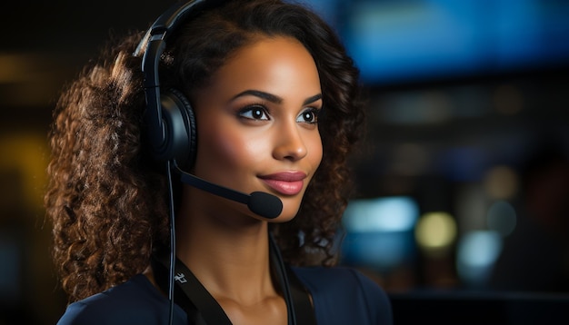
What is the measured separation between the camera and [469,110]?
11.7 feet

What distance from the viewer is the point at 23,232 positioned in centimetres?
365

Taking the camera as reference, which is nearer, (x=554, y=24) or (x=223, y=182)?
(x=223, y=182)

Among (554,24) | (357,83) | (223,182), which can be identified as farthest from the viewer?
(554,24)

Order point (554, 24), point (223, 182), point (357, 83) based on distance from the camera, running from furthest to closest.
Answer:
point (554, 24)
point (357, 83)
point (223, 182)

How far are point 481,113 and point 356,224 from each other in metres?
0.83

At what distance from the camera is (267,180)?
119cm

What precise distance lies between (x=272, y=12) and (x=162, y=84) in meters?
0.24

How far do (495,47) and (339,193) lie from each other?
6.68 feet

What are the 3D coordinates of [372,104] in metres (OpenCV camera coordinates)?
(0.44, -0.29, 3.67)

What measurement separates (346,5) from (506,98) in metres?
0.88

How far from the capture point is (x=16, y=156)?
3.62m

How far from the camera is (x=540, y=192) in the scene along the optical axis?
295 centimetres

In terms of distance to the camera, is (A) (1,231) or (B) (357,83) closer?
(B) (357,83)

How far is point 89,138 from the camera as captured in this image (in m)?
1.36

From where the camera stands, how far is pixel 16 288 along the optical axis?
3586 millimetres

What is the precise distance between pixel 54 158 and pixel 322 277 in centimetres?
59

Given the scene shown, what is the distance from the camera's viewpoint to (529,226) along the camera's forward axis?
117 inches

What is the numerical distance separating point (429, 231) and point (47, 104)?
2.04 m

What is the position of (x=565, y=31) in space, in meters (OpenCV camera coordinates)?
(1.25, -0.58, 3.22)

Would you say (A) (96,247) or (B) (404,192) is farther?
(B) (404,192)

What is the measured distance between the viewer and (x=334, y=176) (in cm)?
154

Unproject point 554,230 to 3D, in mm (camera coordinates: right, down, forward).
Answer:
(1103, 276, 2955)
